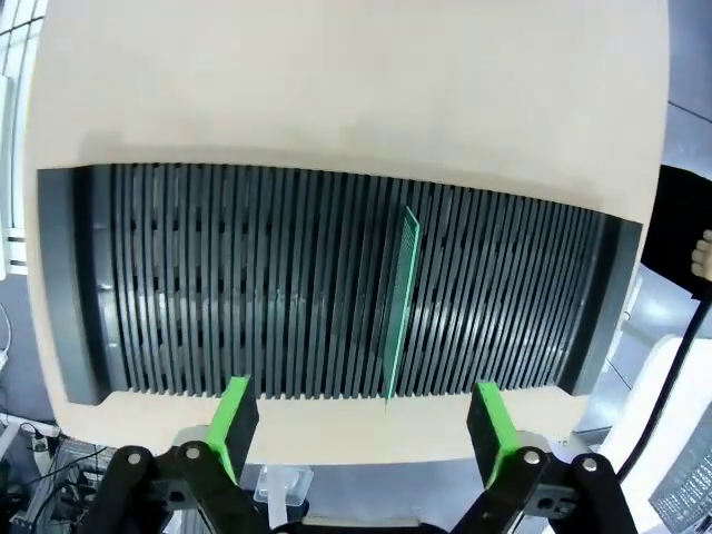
Need depth of pixel (x=224, y=307) from the camera. Measure in inches. 10.9 in
Find the distance between pixel (x=132, y=239) and the camera. Measure in inches. 9.7 in
How far off is pixel (x=131, y=507) from pixel (x=219, y=200), in inches? 8.2 in
How far away does pixel (x=134, y=310) sit from the point where this was shot, in inches? 10.2 in
camera to pixel (x=131, y=507) distance pls
Measure in inches. 2.9 in
Depth of pixel (x=552, y=174) from the viewer, in inches? 12.3 in
How much is the distance from pixel (x=596, y=231) to pixel (x=132, y=239), in inches? 14.9 in
